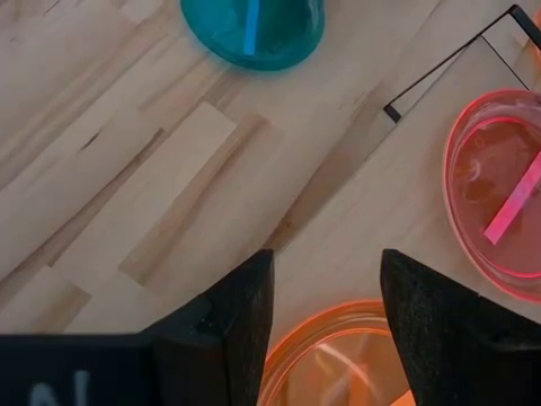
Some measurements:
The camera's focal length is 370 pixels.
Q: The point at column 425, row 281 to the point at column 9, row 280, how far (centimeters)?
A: 34.2 centimeters
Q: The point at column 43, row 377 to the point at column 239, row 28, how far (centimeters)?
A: 41.6 centimeters
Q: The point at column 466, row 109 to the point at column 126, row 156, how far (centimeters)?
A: 29.1 centimeters
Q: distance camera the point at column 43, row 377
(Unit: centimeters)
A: 3.7 centimeters
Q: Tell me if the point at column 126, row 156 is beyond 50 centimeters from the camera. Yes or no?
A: No
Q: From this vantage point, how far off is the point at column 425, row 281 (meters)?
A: 0.080 meters
